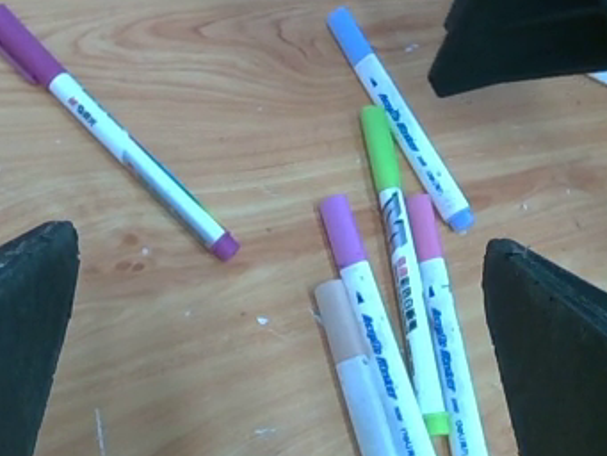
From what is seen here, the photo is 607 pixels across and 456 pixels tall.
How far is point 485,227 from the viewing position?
0.319 metres

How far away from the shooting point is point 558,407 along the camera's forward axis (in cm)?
11.2

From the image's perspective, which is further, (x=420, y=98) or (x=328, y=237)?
(x=420, y=98)

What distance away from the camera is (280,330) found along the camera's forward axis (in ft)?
0.878

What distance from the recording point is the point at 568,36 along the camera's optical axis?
0.812 feet

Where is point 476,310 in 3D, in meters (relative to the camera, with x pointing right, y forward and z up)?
(0.072, 0.299, -0.034)

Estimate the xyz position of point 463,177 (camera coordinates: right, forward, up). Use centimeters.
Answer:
(7.5, 32.8, 2.4)

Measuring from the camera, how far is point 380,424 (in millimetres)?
254

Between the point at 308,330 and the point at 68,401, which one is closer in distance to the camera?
the point at 68,401

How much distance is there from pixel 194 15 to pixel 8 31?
0.086 m

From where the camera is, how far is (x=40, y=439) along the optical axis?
0.226 metres

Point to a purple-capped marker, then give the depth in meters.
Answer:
(107,129), 0.268 meters

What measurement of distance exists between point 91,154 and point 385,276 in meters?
0.129

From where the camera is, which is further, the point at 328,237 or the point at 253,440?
the point at 328,237

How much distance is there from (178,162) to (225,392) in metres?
0.093

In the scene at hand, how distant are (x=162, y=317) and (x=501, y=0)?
6.60 inches

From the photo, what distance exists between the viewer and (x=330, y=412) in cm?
26.1

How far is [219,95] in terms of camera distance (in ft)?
0.996
